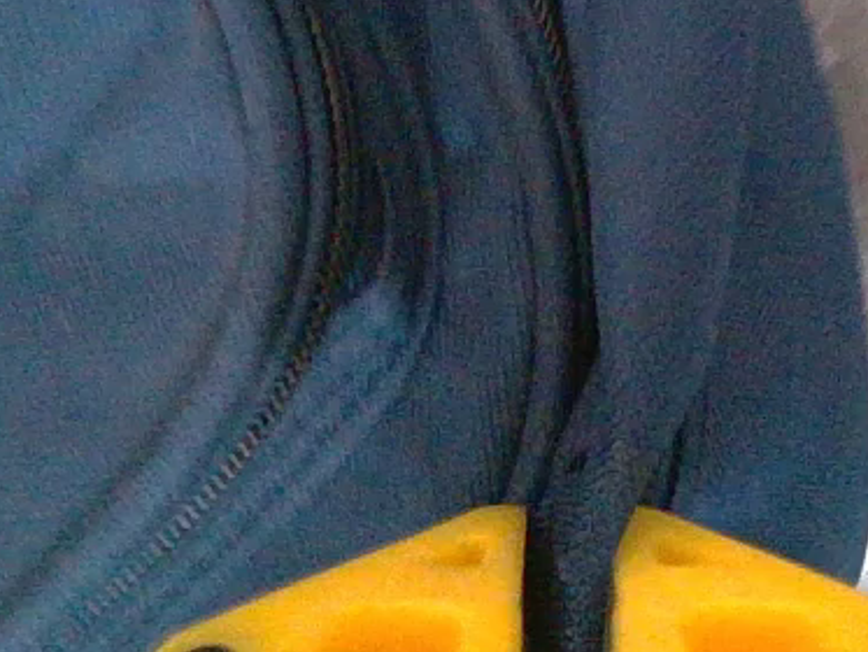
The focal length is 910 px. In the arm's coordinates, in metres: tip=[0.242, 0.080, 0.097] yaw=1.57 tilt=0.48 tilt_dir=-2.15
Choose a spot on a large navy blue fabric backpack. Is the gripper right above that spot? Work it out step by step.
Large navy blue fabric backpack: at (215, 185)
Where the gripper would land: (712, 372)
Error right in the picture ≈ -0.097 m
Error up in the picture ≈ 0.023 m
Picture right, in the arm's axes = (cos(yaw), sin(yaw)) = (cos(1.57), sin(1.57)) = (0.001, 1.000)
Picture up, in the arm's axes = (-sin(yaw), cos(yaw)) = (-1.000, 0.001)
Move = error right * picture right + error up * picture up = -0.097 * (0.001, 1.000) + 0.023 * (-1.000, 0.001) = (-0.023, -0.097) m
Goal = tip + move = (0.242, 0.080) + (-0.023, -0.097) = (0.219, -0.017) m
Distance to move = sqrt((-0.023)^2 + (-0.097)^2) = 0.100 m
Lined up (within 0.02 m)? 0.100 >= 0.02, so no
